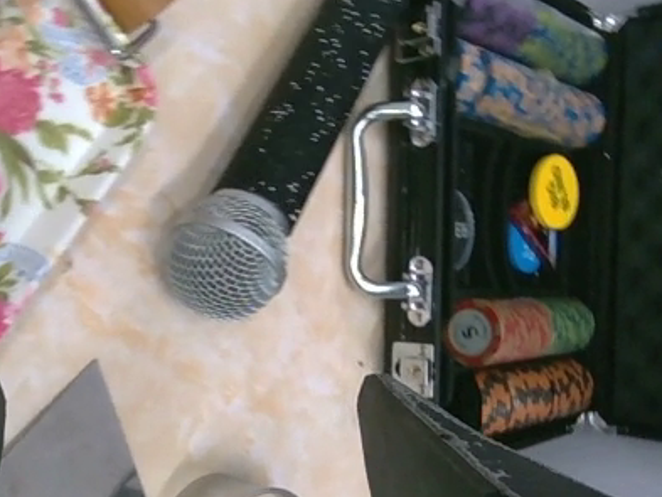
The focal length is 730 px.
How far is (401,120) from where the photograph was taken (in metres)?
0.412

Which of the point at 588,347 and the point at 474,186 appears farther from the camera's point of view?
the point at 588,347

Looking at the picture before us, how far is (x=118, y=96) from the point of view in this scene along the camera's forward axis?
0.286 m

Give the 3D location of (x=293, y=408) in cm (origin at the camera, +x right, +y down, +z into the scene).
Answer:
(-2.0, 8.2, 37.2)

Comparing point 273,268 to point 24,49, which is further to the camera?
point 273,268

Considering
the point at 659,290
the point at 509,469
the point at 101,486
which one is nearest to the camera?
the point at 509,469

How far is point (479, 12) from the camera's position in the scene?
0.426 meters

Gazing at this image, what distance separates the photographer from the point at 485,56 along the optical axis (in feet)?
1.413

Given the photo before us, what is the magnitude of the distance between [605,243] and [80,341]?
41.3cm

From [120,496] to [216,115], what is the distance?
174mm

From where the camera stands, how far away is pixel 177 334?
315 mm

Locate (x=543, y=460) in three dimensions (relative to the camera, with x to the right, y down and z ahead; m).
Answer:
(0.152, 0.156, 0.560)

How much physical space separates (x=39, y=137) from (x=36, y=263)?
4.9 cm

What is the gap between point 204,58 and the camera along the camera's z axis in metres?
0.329

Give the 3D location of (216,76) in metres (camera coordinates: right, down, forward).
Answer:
(-0.053, -0.079, 0.334)

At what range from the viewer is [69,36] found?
27.1 centimetres

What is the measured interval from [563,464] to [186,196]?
374mm

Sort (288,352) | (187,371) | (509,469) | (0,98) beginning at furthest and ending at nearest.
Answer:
(288,352)
(187,371)
(0,98)
(509,469)

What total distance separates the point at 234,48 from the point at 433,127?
119 mm

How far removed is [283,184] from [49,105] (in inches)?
3.96

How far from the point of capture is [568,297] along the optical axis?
546 millimetres

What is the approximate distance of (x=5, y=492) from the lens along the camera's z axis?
249mm

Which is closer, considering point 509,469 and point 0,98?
point 509,469
